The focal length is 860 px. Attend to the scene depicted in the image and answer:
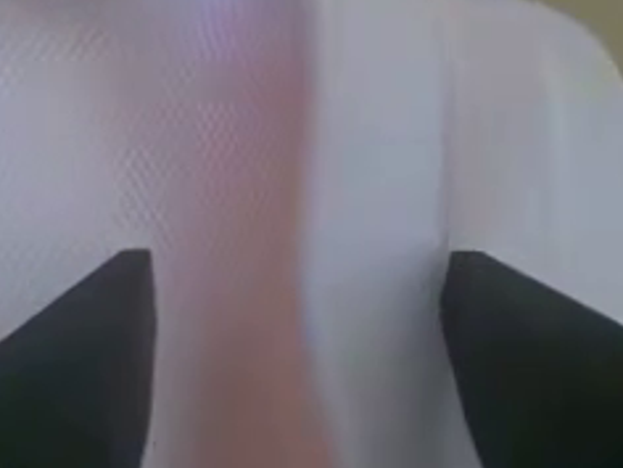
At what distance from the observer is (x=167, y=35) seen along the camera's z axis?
11.8 cm

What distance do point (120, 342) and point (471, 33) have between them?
6.9 centimetres

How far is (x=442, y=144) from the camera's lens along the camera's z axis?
11.7 cm

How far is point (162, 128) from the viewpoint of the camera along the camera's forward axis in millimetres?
118

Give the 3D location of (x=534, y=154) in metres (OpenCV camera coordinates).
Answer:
(0.031, -0.011, 0.123)

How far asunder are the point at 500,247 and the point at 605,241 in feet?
0.07

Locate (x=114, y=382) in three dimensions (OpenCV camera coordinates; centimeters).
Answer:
(-1.8, 1.3, 8.0)

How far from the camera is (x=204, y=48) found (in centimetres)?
11.7

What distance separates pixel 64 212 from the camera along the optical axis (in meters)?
0.12

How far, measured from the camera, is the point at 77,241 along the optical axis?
0.12 m

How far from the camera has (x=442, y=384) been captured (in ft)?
0.38

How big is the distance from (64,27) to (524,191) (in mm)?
68

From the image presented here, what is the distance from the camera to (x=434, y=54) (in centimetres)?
11.8

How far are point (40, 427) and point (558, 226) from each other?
0.275 ft

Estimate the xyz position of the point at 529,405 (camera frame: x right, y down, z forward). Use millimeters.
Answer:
(21, 17, 89)

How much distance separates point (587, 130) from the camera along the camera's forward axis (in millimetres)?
128

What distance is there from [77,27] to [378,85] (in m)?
0.04

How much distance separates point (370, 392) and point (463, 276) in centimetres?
1.9
